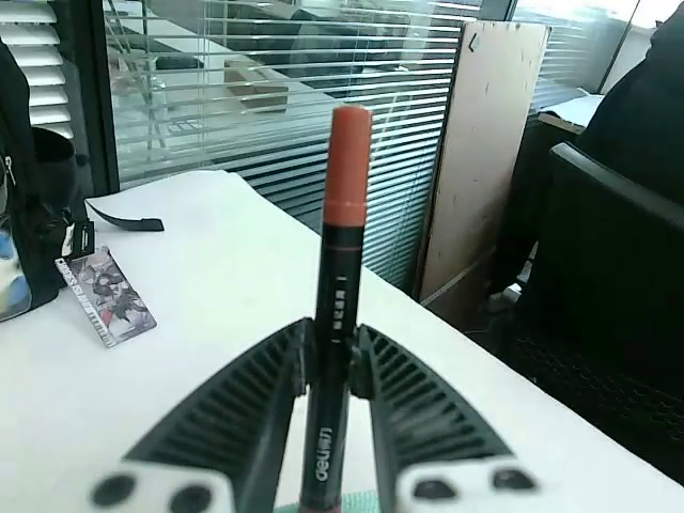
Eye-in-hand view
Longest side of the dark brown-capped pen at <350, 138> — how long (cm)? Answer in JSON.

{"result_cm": 3.2}

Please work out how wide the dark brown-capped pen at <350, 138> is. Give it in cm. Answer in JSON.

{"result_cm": 1.1}

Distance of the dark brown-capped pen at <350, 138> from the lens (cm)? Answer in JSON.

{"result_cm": 12.8}

